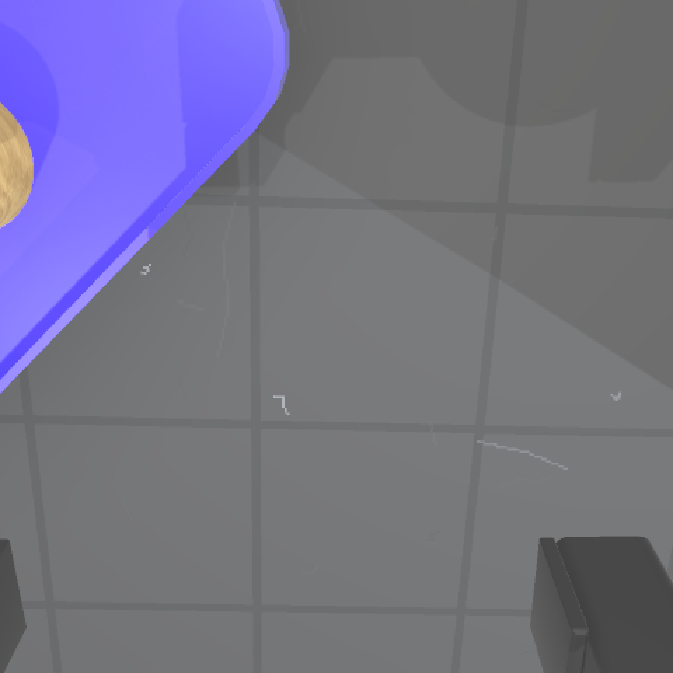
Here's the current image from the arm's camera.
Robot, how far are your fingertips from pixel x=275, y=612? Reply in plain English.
Straight-line range from the fingertips to pixel x=275, y=612: 5.1 inches.
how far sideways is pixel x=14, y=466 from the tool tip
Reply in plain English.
The sideways correction needed to align the end effector with pixel x=14, y=466 is 3.1 inches to the left.
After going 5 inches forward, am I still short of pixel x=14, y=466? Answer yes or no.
no
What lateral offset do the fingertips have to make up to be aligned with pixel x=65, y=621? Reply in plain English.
Measured sideways from the fingers, the position of pixel x=65, y=621 is 2.8 inches to the left.
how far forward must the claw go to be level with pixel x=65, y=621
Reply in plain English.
The approach depth from the fingertips to pixel x=65, y=621 is about 3.7 inches.
